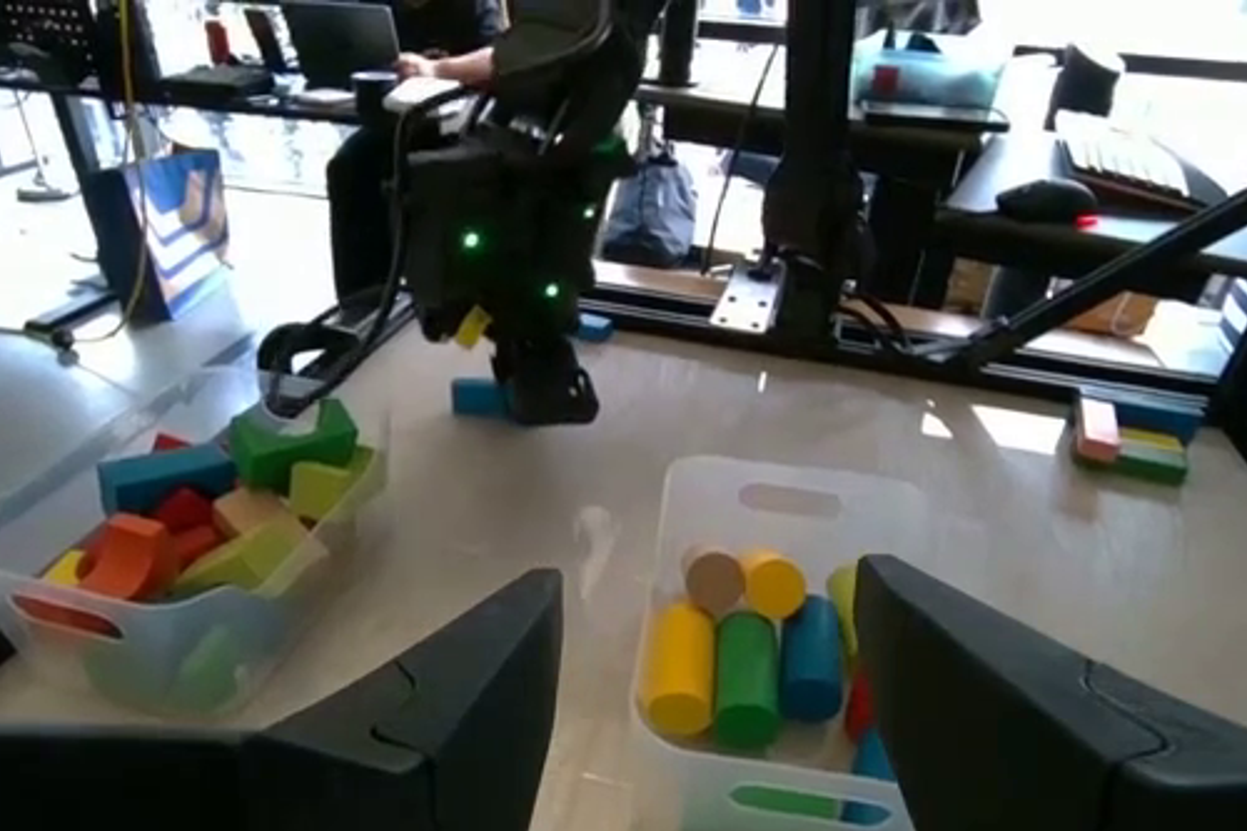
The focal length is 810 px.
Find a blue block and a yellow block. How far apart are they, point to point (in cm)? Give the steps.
Blue block: at (140, 477), depth ≈ 41.4 cm
Yellow block: at (679, 665), depth ≈ 37.7 cm
Gap across the image ≈ 28.7 cm
Depth gap = 41.4 − 37.7 = 3.7 cm
Total distance = √(gap across the image² + depth gap²) = √(28.7² + 3.7²) = 28.9 cm
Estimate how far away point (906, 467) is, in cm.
59.6
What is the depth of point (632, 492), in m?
0.552
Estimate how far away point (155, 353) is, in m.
2.585
